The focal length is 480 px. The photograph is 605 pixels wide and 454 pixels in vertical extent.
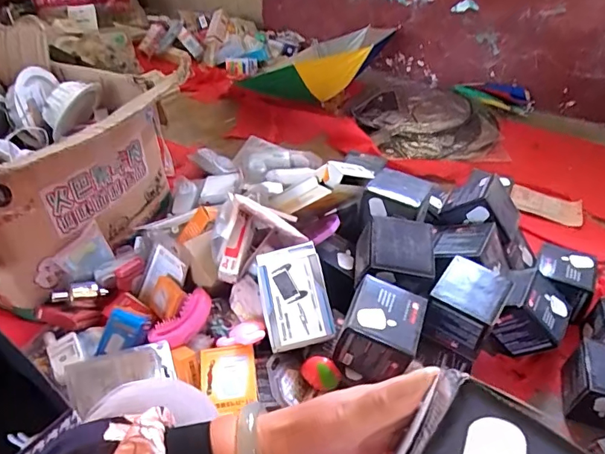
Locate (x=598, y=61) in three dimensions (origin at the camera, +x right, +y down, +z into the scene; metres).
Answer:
(0.953, -0.531, 1.534)

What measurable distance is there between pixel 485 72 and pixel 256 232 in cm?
119.1

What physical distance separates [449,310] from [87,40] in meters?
1.841

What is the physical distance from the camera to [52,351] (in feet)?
3.094

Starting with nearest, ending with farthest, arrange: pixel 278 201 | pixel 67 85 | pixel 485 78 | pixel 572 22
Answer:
pixel 278 201, pixel 67 85, pixel 572 22, pixel 485 78

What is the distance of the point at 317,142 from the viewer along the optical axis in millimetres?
1562

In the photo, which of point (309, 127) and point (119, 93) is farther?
point (309, 127)

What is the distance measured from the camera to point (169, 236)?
1.089m

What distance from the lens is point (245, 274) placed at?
924 millimetres

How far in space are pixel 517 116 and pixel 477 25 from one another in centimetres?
34.3

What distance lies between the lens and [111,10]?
2.420 metres

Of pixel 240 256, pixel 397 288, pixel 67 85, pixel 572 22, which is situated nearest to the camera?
pixel 397 288

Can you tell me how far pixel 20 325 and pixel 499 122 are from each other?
1.538m

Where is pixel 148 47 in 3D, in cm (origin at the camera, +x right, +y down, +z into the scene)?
(-71.0, -82.8, 219.8)

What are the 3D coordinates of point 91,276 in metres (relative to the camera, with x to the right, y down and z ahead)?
(-0.466, 0.110, 1.050)

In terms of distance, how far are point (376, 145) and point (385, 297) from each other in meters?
0.788

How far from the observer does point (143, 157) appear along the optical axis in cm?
113.6

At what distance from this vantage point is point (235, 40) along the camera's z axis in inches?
74.33

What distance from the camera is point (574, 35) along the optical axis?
1509mm

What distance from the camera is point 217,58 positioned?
1977 millimetres

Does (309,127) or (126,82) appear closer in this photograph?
(126,82)

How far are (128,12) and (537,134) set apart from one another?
1961mm

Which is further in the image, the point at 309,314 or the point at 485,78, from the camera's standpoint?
the point at 485,78
